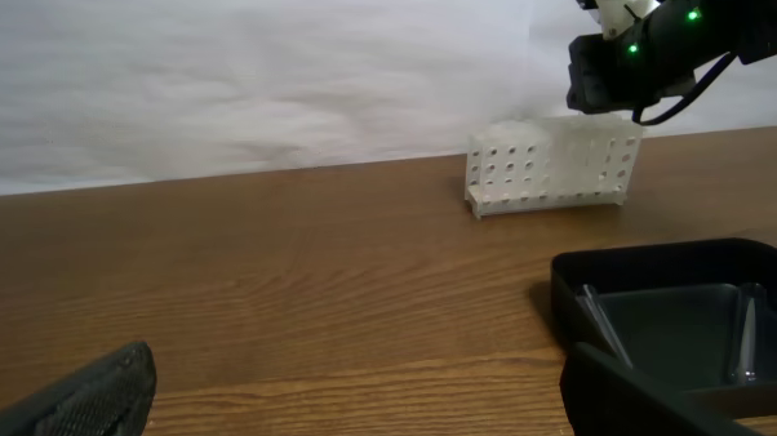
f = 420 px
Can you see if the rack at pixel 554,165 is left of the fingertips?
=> Nope
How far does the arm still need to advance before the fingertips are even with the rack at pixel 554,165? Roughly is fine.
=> Close to 15 inches.
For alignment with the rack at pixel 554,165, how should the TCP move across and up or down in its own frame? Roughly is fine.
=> Shift 8 inches to the right and 3 inches down.
